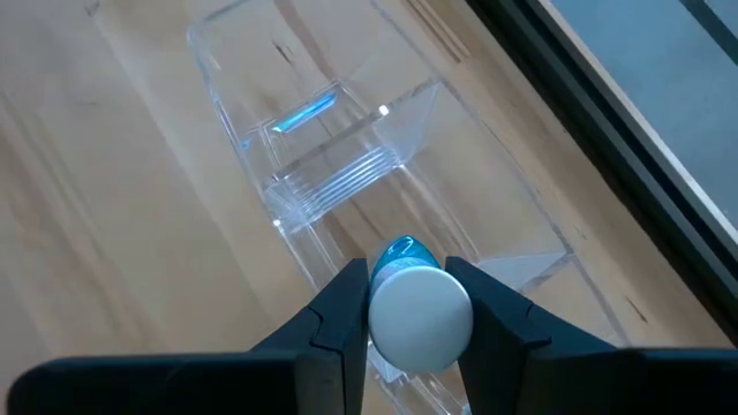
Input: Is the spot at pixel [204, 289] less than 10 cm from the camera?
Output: nope
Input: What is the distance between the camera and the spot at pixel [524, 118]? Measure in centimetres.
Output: It's 19.8 cm away.
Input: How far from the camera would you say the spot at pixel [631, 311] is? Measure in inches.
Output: Around 7.2 in.
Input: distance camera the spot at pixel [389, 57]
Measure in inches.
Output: 7.9 in from the camera.
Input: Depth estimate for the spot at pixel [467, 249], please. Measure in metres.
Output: Depth: 0.183 m.
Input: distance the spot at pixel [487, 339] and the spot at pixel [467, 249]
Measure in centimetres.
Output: I'd say 11.3 cm.
